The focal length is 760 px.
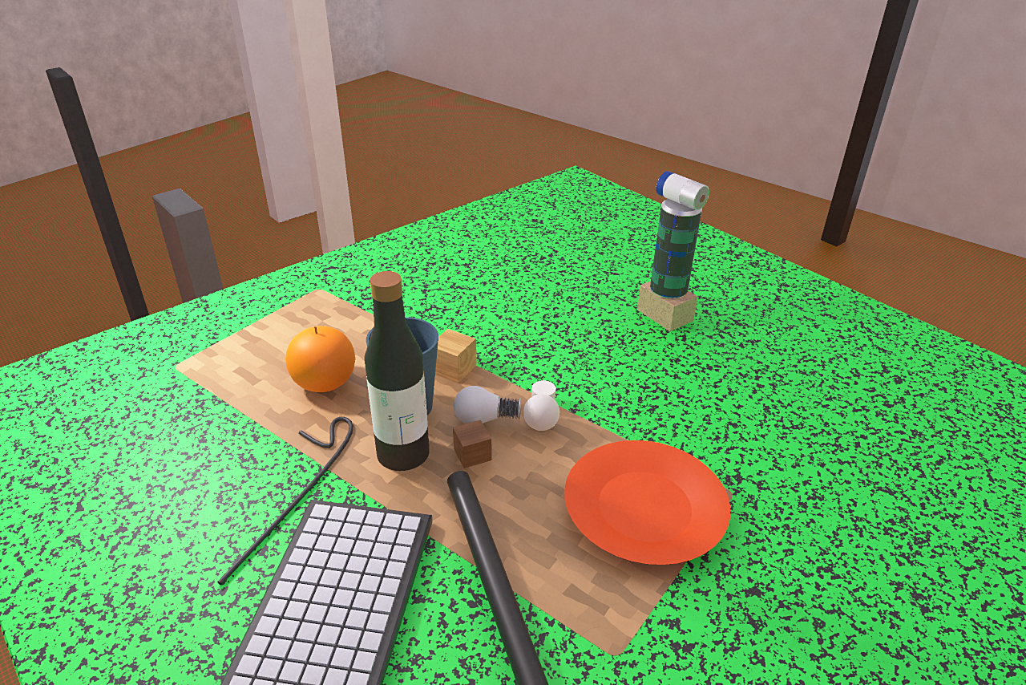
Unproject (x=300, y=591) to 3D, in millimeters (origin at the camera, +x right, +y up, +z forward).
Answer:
(-195, -229, 701)

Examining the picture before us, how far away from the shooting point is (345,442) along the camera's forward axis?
87.9 centimetres

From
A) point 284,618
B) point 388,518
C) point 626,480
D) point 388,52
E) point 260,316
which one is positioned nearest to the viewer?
point 284,618

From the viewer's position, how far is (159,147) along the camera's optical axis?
3.948 metres

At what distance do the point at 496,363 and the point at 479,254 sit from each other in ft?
0.958

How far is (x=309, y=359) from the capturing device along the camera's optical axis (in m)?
0.907

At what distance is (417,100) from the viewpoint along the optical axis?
15.046 feet

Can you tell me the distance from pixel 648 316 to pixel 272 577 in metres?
0.625

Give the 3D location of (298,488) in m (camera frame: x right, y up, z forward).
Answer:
(-0.232, -0.158, 0.827)

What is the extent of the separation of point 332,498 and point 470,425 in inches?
6.66

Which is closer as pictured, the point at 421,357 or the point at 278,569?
the point at 278,569

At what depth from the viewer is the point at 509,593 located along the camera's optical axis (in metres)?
0.694

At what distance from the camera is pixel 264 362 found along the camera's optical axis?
1.006 metres

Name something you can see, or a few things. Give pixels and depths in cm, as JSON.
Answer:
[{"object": "battery", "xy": [682, 190], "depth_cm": 97.8}, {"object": "cube", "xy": [472, 443], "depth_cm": 83.7}]

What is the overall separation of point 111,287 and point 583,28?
102.26 inches

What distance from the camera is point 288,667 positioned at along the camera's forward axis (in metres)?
0.641

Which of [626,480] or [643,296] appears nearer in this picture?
[626,480]

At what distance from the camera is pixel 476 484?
83.4cm
